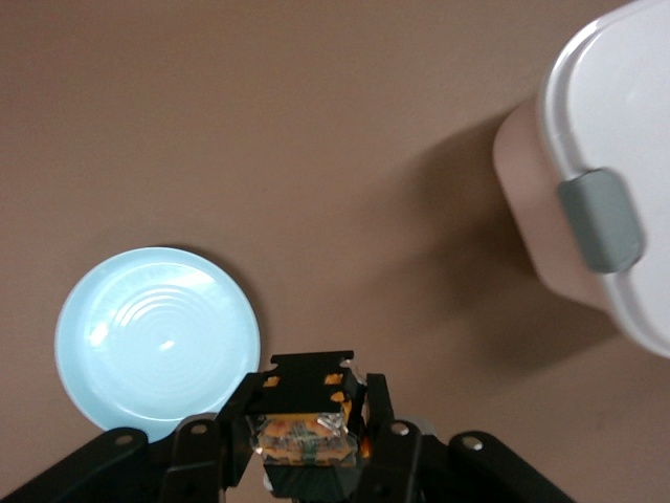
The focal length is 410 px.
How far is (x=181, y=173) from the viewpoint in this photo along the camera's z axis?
15.17 inches

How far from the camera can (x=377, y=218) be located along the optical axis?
399 millimetres

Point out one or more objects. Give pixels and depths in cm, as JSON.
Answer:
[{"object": "orange switch", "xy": [305, 419], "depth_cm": 11.9}, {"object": "blue plate", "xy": [157, 341], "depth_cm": 38.6}, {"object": "white box", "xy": [618, 157], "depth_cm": 25.1}]

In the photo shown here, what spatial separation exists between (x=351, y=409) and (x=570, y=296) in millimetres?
329

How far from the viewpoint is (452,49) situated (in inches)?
15.60

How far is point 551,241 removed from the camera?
0.337 meters

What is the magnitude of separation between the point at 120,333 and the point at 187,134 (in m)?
0.199

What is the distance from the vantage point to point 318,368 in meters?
0.139

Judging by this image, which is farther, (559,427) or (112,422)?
(559,427)

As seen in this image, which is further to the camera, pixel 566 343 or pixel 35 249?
pixel 566 343

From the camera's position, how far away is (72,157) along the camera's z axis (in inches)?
14.89

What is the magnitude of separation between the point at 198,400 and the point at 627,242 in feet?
1.231

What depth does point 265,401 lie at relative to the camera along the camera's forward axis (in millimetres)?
128

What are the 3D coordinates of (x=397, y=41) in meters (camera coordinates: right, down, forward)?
(0.057, -0.209, 0.393)

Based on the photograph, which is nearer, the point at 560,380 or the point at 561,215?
the point at 561,215

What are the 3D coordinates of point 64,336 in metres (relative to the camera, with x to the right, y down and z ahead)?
(-0.252, 0.074, 0.370)

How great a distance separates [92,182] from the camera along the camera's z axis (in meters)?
0.380

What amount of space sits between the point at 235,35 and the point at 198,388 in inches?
13.36
